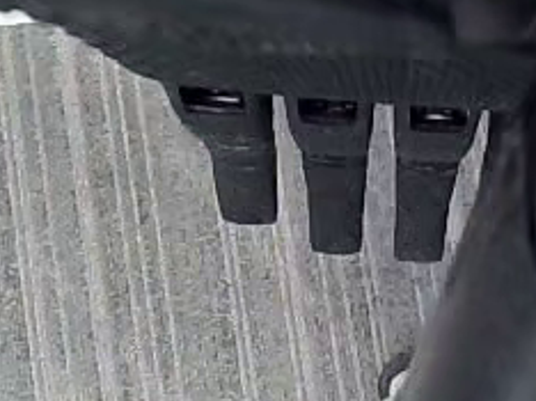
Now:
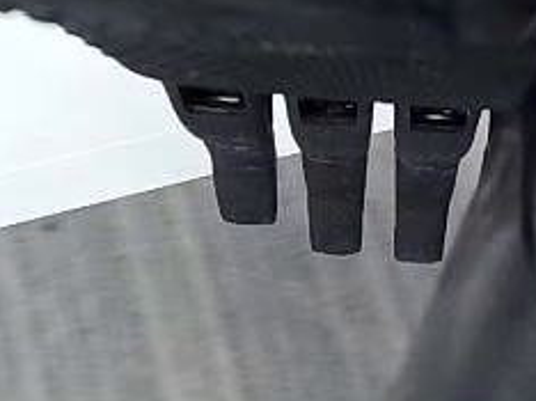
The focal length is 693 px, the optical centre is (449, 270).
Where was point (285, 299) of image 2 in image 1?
[165, 168]
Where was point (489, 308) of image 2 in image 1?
on the gripper
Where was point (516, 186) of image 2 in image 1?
on the gripper
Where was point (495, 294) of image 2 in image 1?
on the gripper
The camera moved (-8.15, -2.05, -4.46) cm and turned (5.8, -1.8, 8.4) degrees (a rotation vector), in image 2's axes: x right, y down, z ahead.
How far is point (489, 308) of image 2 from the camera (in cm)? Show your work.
In image 1: it moves with the camera, so can't triangulate
Depth ≈ 6.5 cm
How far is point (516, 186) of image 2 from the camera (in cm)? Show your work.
In image 1: it moves with the camera, so can't triangulate
Depth ≈ 6.2 cm
